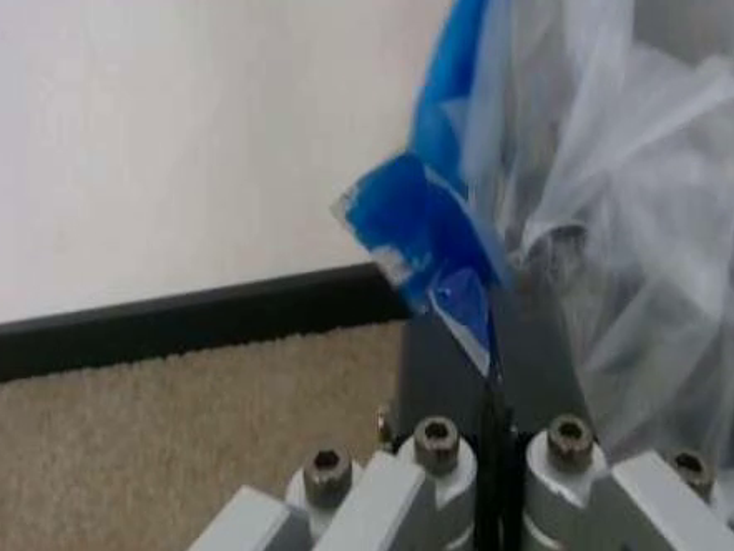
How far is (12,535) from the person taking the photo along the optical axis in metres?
0.42

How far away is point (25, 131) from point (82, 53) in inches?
2.74

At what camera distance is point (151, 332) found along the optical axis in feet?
1.61

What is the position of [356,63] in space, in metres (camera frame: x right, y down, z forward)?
(-0.006, -0.107, 0.369)

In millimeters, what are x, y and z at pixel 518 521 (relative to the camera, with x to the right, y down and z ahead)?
(27, 33, 93)

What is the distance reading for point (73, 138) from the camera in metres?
0.41

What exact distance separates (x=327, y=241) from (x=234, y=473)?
0.505 ft

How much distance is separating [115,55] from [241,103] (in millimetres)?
81

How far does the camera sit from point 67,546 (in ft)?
1.35

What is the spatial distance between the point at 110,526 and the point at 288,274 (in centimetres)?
19.4

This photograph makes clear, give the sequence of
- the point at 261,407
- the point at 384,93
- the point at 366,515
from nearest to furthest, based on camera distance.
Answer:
the point at 366,515 → the point at 384,93 → the point at 261,407

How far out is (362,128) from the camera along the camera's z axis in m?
0.39

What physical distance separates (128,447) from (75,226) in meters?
0.14

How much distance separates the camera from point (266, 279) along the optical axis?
0.47 m

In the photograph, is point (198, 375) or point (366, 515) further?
point (198, 375)

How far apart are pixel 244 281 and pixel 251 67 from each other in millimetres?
145

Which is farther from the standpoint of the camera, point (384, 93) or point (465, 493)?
point (384, 93)

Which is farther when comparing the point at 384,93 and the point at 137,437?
the point at 137,437

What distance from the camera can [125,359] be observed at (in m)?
0.51

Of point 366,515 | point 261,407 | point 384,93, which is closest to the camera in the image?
point 366,515

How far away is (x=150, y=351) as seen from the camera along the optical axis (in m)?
0.50

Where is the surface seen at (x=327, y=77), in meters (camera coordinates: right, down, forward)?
(-0.025, -0.101, 0.375)

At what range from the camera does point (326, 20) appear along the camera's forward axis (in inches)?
14.01
